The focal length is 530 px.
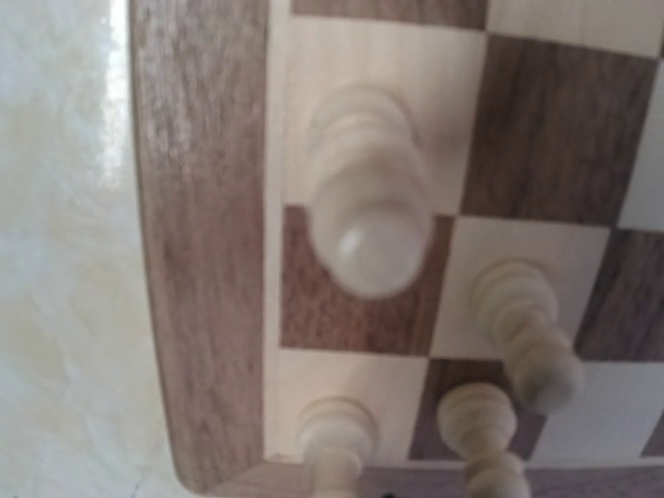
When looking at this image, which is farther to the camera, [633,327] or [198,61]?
[633,327]

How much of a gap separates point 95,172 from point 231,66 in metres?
0.052

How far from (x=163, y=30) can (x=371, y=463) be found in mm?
100

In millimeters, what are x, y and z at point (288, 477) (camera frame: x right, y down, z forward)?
(-9, 55, 121)

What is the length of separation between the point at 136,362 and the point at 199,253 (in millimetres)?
60

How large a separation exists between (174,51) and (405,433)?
0.294 feet

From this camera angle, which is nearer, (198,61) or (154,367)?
(198,61)

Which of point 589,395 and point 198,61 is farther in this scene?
point 589,395

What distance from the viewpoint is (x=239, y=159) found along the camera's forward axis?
8.6 cm

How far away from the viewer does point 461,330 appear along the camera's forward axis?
100 millimetres

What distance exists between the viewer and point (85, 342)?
0.445ft

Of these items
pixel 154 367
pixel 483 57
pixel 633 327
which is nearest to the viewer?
pixel 483 57

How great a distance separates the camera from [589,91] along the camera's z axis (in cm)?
7.8

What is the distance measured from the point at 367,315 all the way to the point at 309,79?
4.5cm

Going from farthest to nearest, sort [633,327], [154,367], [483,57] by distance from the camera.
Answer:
[154,367], [633,327], [483,57]

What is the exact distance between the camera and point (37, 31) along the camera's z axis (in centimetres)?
9.9

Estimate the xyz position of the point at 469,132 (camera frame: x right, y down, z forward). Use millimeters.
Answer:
(23, -19, 82)

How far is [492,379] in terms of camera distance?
105 millimetres

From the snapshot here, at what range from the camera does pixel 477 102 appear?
0.263 ft

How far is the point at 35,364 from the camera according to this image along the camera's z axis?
0.459 ft

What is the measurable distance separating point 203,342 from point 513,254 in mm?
62

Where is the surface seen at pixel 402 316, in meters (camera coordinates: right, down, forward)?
(0.014, 0.013, 0.099)

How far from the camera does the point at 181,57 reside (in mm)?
78
